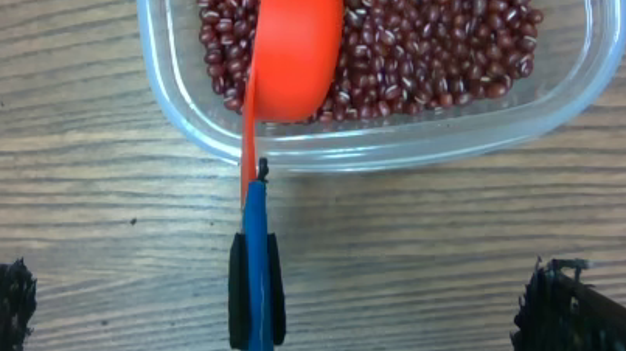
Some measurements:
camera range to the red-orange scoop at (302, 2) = 163 millimetres
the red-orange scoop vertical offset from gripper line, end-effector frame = up: 34 millimetres
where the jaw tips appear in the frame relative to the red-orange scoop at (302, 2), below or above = below
